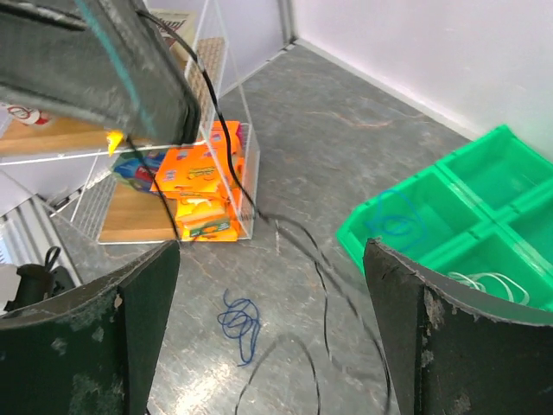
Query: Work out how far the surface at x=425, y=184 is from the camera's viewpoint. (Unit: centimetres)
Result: 52.8 cm
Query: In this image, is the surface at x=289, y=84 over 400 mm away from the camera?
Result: yes
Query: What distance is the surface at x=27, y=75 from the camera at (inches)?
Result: 3.6 in
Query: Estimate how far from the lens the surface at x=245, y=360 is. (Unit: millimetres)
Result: 491 mm
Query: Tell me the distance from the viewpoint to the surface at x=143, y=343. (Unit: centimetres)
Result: 10.9 cm
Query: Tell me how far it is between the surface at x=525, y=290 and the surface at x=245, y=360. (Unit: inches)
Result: 15.7 in
